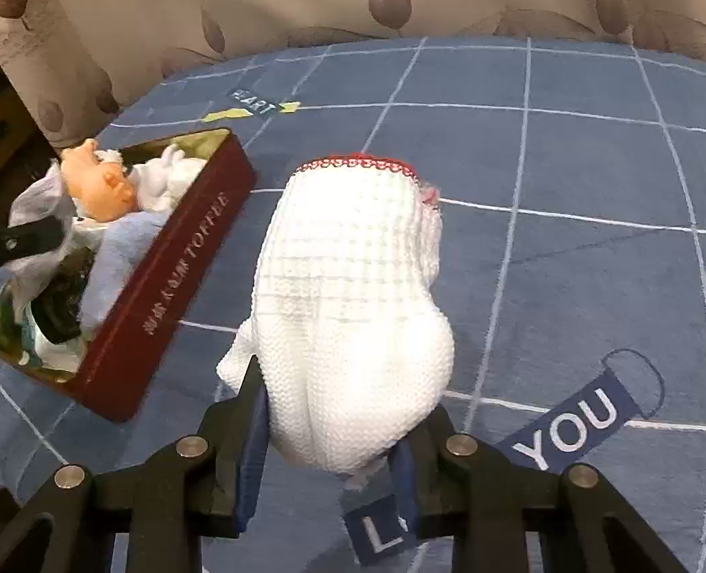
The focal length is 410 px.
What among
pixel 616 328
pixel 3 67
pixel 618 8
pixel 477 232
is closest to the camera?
pixel 616 328

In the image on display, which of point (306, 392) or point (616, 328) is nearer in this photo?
point (306, 392)

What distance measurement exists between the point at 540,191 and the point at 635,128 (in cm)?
12.2

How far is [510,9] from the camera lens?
370 mm

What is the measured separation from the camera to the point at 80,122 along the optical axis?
68.5 centimetres

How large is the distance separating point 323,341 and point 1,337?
1.092 feet

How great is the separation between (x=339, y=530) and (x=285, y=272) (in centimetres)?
12.5

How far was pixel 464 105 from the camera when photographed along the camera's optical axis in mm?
328

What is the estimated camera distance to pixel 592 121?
276 mm

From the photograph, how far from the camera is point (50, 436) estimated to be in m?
0.218

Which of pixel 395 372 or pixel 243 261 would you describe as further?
pixel 243 261

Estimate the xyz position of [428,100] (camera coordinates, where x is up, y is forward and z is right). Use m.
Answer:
(0.167, 0.344, 0.070)

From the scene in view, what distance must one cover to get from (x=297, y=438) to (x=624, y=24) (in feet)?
1.626

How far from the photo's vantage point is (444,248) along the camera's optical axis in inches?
9.44

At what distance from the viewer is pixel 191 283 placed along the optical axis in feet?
0.877

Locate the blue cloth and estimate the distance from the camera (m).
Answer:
[664,242], 0.197 m

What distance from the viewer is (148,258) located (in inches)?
9.08

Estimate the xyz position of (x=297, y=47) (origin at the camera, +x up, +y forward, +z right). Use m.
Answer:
(0.331, 0.503, -0.073)
